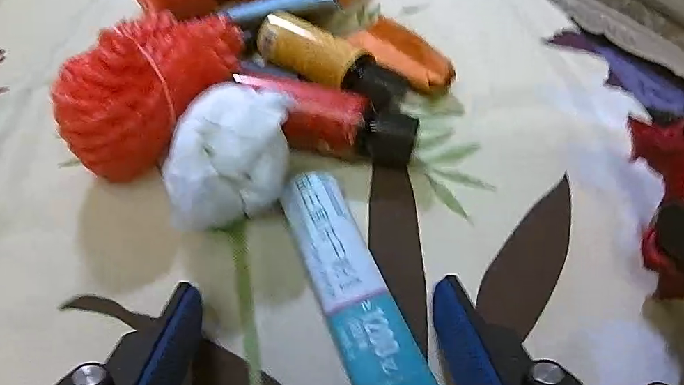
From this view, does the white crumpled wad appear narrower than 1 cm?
no
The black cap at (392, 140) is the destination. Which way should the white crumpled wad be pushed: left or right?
right
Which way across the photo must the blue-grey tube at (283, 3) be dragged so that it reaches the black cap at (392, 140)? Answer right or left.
right
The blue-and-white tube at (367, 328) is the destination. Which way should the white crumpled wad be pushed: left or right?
right
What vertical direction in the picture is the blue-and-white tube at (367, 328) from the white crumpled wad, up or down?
down
